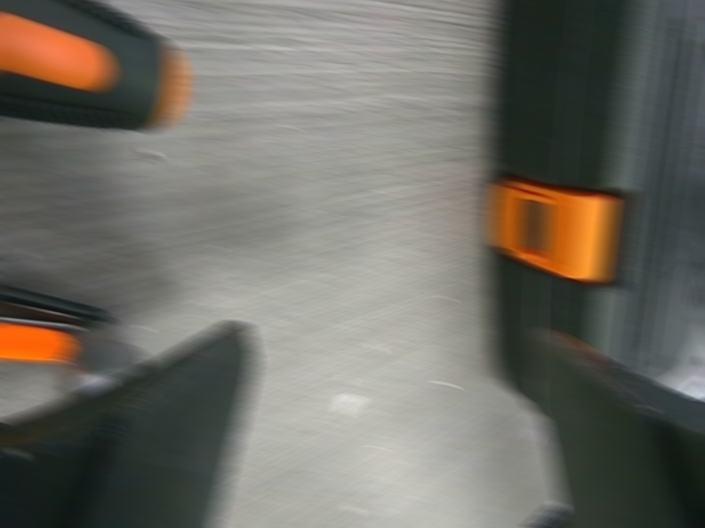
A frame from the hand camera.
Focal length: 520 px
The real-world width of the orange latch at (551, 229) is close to 3.7 centimetres.
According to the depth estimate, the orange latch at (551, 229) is 22.3 centimetres from the camera.
